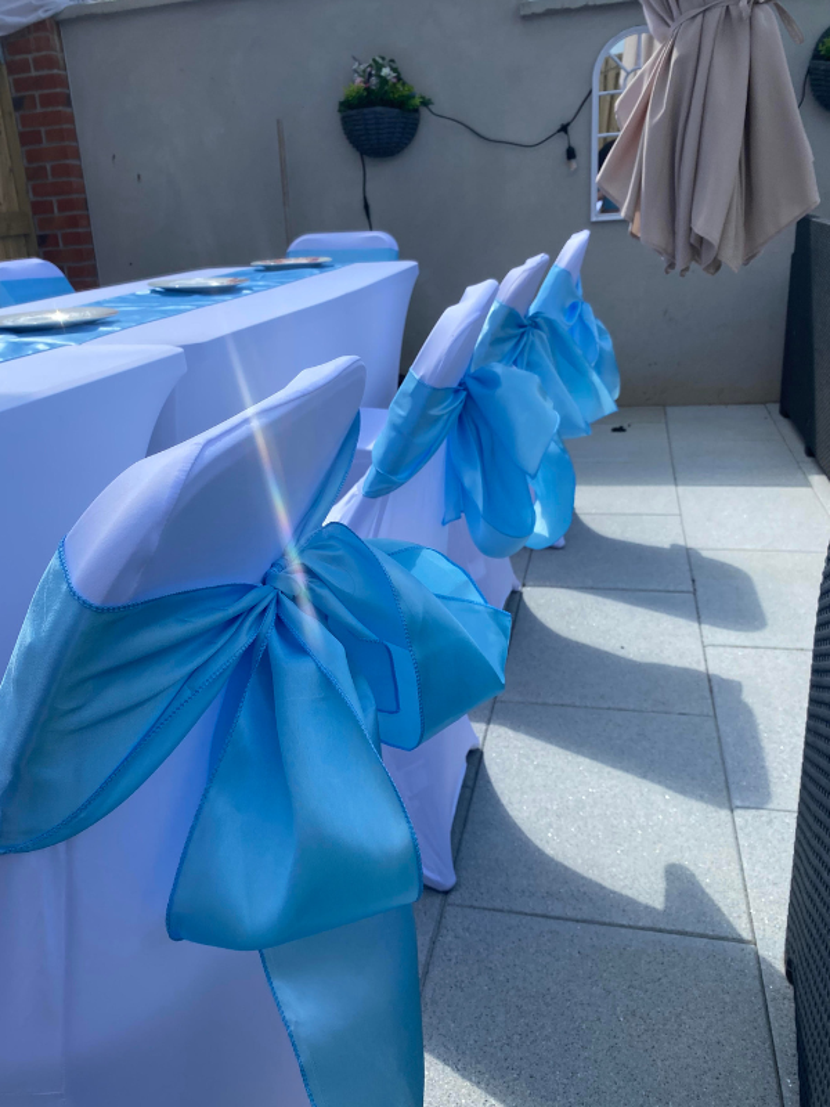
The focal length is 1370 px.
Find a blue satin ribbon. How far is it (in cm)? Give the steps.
Pixel: (556, 458)
Endpoints: (506, 306), (565, 533)
Size in the image = sqrt((565 - 506)**2 + (533 - 306)**2) = 235 px
Actual size ~ 57.2 cm
Depth = focal length * actual size / size in the image = 1370 * 57.2 / 235 = 333.5 cm
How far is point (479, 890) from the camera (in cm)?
285.3
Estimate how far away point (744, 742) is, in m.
3.229
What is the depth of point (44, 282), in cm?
479.7
